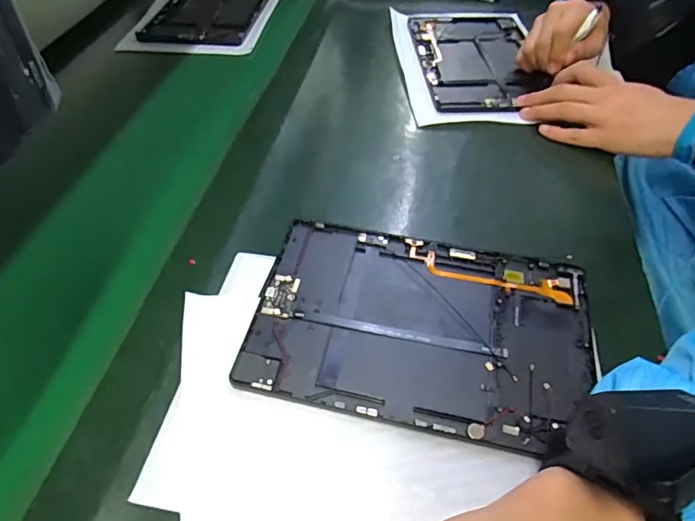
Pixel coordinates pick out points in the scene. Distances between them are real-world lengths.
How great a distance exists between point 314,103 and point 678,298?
538 millimetres

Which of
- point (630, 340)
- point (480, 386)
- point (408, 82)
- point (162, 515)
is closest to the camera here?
point (162, 515)

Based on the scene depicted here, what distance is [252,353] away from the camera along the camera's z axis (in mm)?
336

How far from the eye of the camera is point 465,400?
12.61 inches

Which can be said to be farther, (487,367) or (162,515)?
(487,367)

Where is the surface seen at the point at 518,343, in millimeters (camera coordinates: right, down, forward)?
(120, 58, 345)

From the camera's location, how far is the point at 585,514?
0.226 meters

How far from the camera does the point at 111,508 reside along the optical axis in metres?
0.278

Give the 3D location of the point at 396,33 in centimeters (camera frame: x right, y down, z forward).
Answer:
(6.8, -31.6, 68.1)

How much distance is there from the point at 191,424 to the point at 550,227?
34.1 centimetres

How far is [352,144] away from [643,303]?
1.008 ft

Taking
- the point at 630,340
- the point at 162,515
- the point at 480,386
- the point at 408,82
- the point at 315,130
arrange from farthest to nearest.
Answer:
the point at 408,82, the point at 315,130, the point at 630,340, the point at 480,386, the point at 162,515

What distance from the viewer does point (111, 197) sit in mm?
461

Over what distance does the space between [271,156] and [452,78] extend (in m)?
0.267

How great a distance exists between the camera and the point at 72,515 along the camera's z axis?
0.902 ft

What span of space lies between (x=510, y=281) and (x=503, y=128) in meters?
0.236

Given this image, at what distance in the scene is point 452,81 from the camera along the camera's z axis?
0.605 m

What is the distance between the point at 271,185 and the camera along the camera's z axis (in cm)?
46.6

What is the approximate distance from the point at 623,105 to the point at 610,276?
205 mm

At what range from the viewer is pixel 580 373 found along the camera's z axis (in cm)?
33.3

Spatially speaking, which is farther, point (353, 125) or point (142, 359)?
point (353, 125)

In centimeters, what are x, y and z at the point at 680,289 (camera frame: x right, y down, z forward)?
(44.2, 3.8, 65.8)

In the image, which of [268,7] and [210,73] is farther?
[268,7]
